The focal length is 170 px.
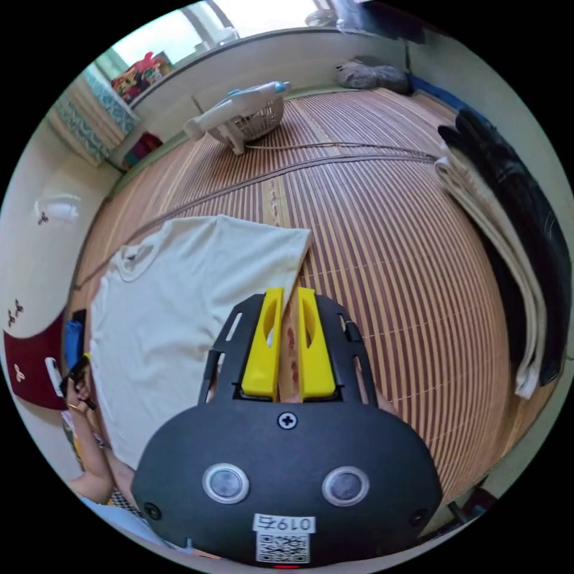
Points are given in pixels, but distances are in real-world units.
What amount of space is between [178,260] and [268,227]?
20.0cm

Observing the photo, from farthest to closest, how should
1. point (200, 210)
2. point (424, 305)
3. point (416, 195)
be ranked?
1. point (200, 210)
2. point (416, 195)
3. point (424, 305)

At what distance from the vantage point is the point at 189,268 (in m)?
0.283

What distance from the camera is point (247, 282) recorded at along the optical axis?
24.1 centimetres

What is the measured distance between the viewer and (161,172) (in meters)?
0.558

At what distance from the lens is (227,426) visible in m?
0.042

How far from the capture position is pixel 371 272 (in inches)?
8.37

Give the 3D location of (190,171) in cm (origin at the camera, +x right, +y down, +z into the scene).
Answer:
(-35.5, -43.7, 45.0)

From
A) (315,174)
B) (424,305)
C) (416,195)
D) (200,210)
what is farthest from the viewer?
(200,210)

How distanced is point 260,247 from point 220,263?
2.96 inches

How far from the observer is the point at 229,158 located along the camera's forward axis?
1.384 feet

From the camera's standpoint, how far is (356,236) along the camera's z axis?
232mm

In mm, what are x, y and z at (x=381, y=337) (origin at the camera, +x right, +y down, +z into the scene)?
(115, 55, 188)

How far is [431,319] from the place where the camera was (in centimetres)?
17.6

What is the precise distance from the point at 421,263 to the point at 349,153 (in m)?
0.301

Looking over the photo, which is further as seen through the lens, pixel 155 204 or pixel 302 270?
pixel 155 204

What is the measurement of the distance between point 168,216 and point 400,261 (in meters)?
0.555

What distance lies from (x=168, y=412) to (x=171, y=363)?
106 millimetres

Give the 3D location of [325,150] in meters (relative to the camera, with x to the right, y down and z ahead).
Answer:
(0.088, -0.341, 0.313)

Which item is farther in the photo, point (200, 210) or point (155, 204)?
point (155, 204)

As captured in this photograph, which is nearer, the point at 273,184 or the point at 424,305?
the point at 424,305

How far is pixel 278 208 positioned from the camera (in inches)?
11.17

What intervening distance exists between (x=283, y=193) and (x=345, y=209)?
0.127 m
